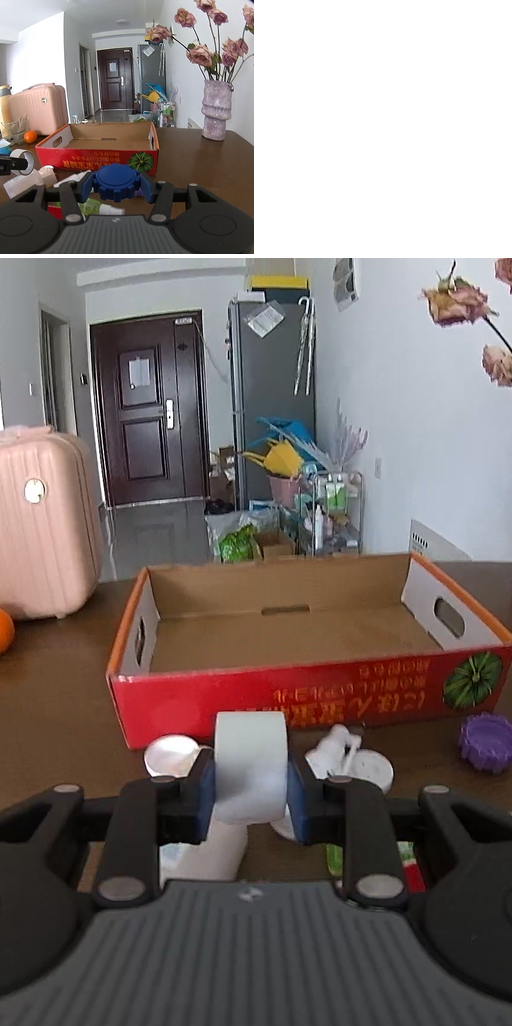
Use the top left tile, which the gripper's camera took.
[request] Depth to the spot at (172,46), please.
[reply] 1991 millimetres
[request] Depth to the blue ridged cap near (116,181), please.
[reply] 118 millimetres
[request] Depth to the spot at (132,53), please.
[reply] 4353 millimetres
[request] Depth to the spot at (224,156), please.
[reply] 397 millimetres
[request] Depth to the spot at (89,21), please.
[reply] 2920 millimetres
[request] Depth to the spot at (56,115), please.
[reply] 593 millimetres
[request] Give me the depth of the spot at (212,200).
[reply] 66 millimetres
